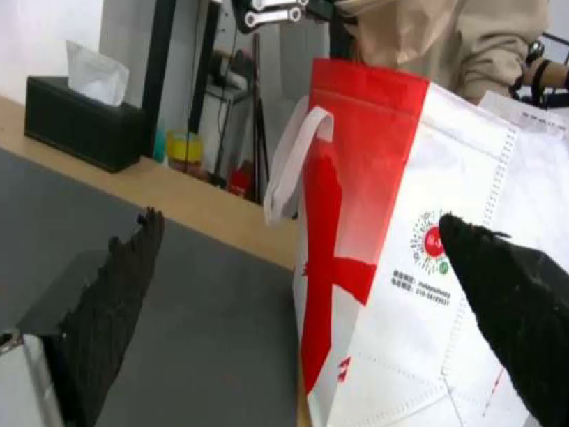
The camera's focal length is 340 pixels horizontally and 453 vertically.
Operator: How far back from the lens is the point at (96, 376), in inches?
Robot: 3.2 in.
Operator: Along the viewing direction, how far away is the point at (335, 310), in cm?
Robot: 34.5 cm.
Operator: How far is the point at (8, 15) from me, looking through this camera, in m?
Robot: 0.795 m.
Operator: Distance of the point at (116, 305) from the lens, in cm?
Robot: 9.1 cm.
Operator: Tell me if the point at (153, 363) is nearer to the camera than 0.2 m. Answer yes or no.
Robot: No.
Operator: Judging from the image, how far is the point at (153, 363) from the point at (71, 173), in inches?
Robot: 16.6 in.
